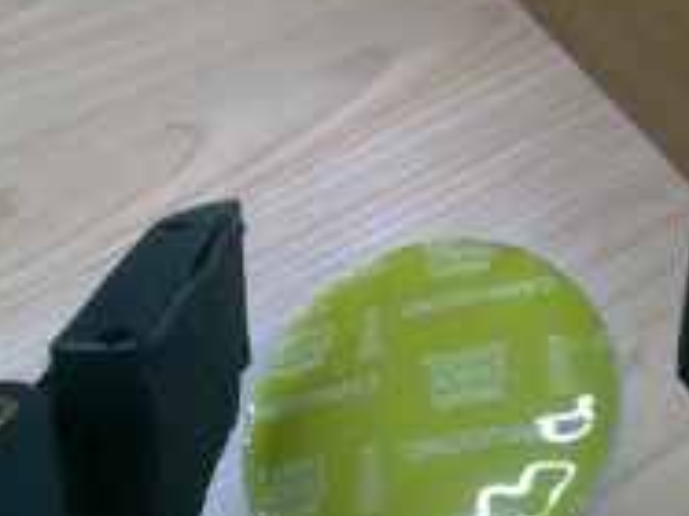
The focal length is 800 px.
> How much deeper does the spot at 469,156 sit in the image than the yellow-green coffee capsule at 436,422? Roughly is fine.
7 centimeters.
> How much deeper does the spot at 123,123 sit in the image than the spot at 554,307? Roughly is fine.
8 centimeters.
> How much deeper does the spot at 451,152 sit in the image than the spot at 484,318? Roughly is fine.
8 centimeters.
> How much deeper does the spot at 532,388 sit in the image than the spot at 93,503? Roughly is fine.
3 centimeters.
